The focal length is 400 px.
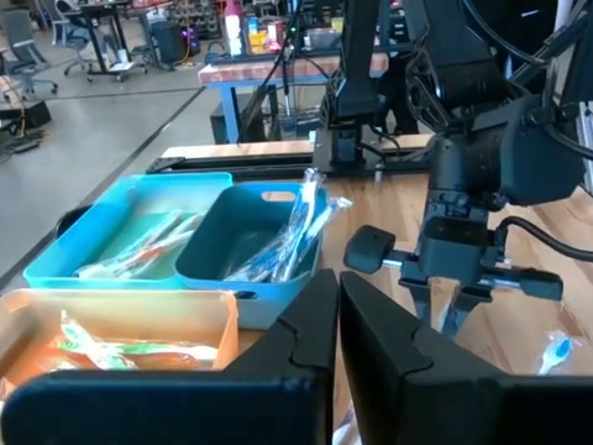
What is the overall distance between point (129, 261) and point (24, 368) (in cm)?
16.5

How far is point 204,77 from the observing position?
1.658m

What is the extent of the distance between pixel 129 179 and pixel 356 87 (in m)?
0.387

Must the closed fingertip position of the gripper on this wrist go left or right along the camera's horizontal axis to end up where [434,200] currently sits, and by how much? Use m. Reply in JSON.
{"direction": "right", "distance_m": 0.111}

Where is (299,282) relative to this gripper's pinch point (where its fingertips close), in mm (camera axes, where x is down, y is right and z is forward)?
(37, -8, 270)

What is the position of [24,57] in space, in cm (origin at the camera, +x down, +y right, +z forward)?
(-199.7, -330.0, 482.7)

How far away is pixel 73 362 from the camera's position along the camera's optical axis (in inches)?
15.53

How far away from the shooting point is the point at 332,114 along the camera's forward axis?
0.658 m

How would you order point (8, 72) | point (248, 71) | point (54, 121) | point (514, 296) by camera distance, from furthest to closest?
point (8, 72), point (54, 121), point (248, 71), point (514, 296)

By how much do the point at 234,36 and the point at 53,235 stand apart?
1537 mm

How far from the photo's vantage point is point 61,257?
0.494 metres

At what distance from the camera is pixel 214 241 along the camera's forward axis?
1.651 ft

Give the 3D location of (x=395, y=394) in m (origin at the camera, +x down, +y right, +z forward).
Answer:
(0.027, 0.015, 0.061)

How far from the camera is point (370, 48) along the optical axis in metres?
0.574

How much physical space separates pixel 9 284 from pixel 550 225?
226.5cm

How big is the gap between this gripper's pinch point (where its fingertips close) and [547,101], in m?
0.257

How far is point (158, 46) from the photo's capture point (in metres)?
5.259

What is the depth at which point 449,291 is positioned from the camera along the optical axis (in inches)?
17.83

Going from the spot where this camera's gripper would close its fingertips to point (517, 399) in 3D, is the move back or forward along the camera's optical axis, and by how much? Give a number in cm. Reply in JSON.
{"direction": "back", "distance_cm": 7.5}

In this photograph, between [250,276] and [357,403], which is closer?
[357,403]

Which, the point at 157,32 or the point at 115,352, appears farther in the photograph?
the point at 157,32

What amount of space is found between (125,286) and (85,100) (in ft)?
16.739

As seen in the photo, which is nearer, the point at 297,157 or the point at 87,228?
the point at 87,228

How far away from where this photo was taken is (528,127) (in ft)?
0.899

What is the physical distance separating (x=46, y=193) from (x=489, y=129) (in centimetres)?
314.7

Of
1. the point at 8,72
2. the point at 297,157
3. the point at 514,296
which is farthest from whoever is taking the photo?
the point at 8,72

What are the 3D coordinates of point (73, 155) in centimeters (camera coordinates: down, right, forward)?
(-56.9, -188.7, 337.9)
